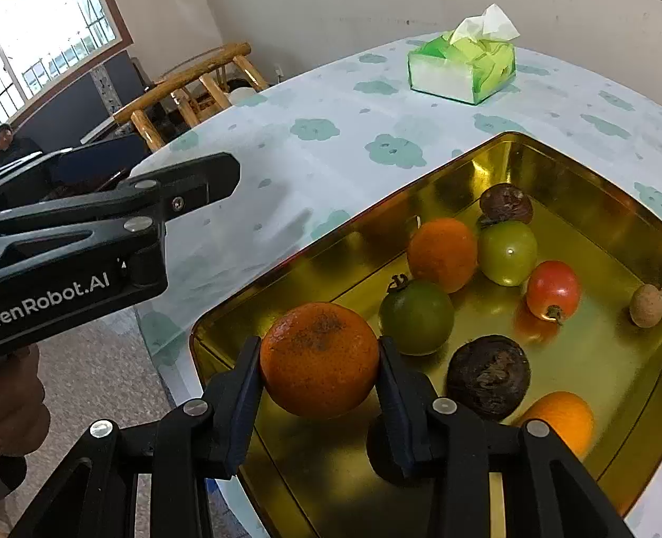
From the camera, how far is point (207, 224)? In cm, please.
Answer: 26.3 centimetres
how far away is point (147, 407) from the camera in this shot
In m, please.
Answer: 0.832 metres
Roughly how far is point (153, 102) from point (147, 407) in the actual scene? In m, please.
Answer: 0.876 metres
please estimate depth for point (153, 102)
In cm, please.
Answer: 61.9 centimetres
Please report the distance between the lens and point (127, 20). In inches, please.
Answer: 59.9 inches
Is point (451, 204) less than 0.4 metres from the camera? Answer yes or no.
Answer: Yes
